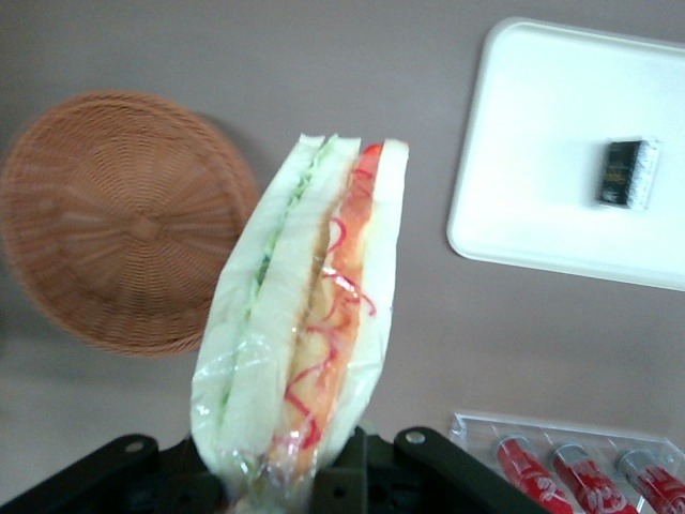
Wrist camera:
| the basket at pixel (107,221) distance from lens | 19.2 inches |
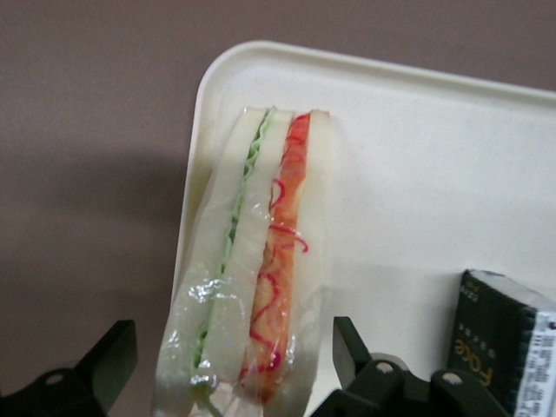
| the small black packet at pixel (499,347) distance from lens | 6.3 inches |
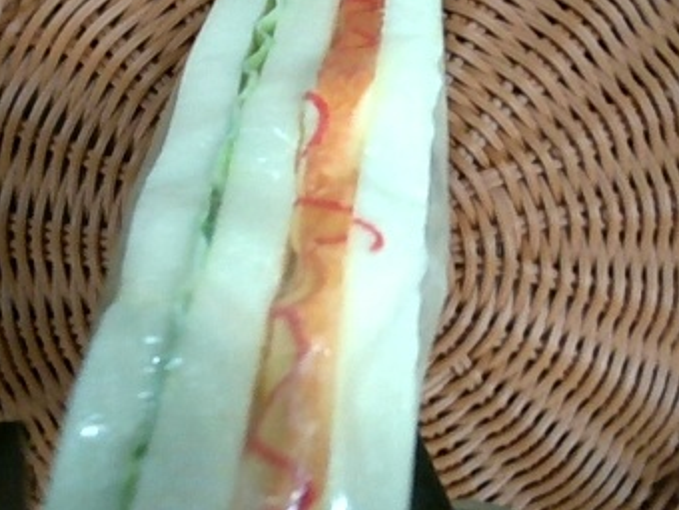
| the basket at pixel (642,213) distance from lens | 8.1 inches |
